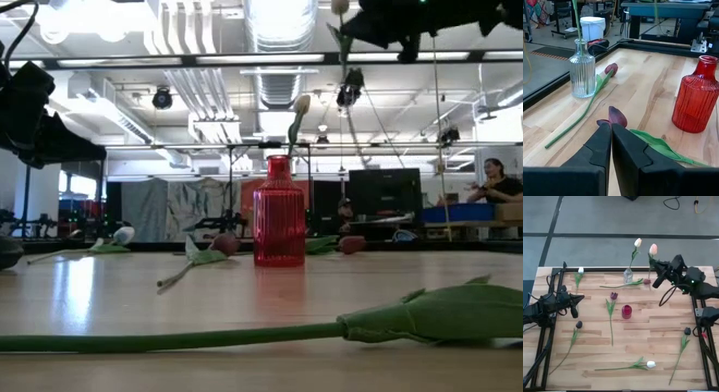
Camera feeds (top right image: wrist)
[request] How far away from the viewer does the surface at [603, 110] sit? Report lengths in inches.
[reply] 14.7 inches, roughly.
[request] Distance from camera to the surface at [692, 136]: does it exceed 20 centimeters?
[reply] Yes.
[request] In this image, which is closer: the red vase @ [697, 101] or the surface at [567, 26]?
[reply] The red vase @ [697, 101], it seems.
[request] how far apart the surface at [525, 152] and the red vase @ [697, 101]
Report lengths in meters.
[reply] Roughly 0.288 meters in a straight line.
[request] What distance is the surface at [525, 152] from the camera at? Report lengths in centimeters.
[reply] That's 26.0 centimeters.
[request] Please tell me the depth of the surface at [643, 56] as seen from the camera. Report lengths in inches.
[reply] Approximately 26.8 inches.
